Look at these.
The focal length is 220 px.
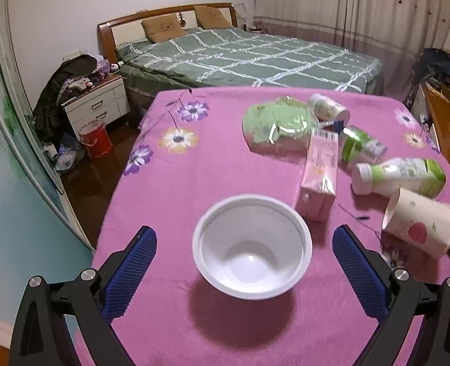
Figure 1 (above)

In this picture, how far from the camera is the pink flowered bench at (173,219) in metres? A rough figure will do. 0.25 m
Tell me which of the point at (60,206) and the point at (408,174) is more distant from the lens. The point at (60,206)
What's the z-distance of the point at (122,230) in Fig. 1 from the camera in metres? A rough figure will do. 0.24 m
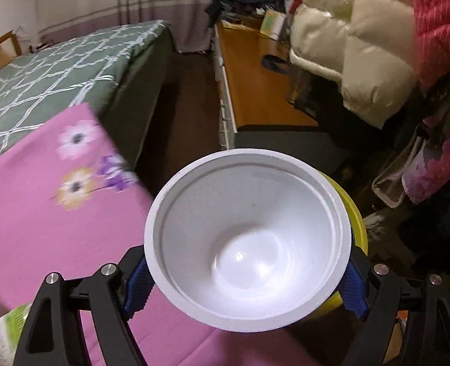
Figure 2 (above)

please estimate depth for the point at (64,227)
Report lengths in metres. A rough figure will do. 0.19 m
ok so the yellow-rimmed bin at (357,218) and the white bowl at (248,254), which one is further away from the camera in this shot The yellow-rimmed bin
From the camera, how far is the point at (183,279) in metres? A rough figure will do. 0.10 m
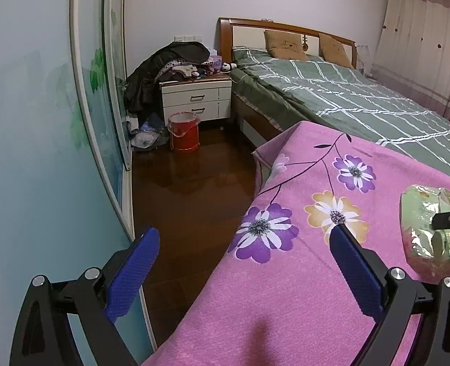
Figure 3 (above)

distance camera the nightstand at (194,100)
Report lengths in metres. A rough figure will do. 1.67 m
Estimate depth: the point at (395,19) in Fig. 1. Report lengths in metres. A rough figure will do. 1.47 m
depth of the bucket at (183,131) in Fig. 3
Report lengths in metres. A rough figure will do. 1.58 m
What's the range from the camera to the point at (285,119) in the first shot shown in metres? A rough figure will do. 0.34 m
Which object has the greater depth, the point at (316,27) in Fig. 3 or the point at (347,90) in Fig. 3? The point at (316,27) in Fig. 3
